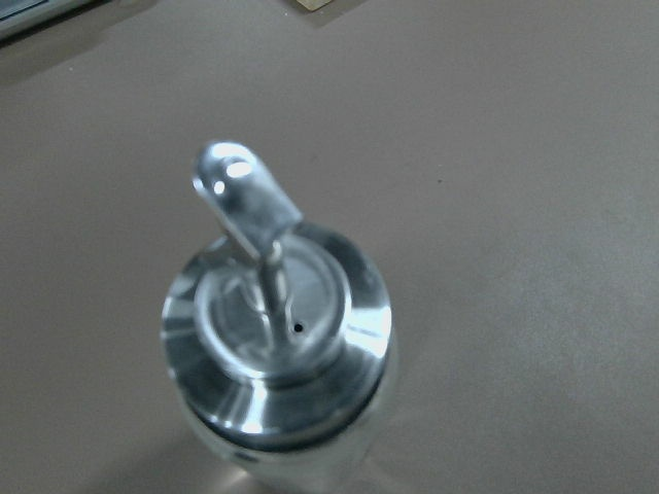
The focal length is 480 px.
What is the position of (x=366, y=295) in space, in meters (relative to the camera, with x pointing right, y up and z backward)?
(0.008, -0.012, -0.113)

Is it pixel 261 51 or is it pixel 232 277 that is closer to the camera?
pixel 232 277

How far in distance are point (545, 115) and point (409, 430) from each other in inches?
9.87

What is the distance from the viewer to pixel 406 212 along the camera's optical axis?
31.3 cm

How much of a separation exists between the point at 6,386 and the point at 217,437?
220 mm

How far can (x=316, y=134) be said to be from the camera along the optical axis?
34.6 cm

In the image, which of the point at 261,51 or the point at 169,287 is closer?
the point at 169,287

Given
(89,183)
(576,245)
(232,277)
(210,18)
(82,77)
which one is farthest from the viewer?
(210,18)

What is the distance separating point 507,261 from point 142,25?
0.350m

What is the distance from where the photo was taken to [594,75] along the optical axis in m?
0.376

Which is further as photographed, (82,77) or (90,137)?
(82,77)

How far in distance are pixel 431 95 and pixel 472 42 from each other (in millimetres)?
71

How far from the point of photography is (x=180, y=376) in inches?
4.05

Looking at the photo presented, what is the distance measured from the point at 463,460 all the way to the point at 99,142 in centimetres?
31.3

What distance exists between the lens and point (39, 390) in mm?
257

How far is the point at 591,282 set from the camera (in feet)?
0.951

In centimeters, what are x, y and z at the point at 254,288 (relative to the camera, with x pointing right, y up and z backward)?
(-1.5, -0.9, -9.7)

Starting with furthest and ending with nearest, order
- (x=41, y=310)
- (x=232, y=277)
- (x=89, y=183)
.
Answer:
(x=89, y=183), (x=41, y=310), (x=232, y=277)

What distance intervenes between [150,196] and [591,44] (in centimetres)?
37.0

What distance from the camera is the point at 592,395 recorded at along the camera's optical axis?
25.8 centimetres

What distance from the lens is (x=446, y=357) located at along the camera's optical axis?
268mm

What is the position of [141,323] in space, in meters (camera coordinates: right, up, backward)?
(-0.110, -0.045, -0.276)

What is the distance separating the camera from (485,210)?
1.032 feet
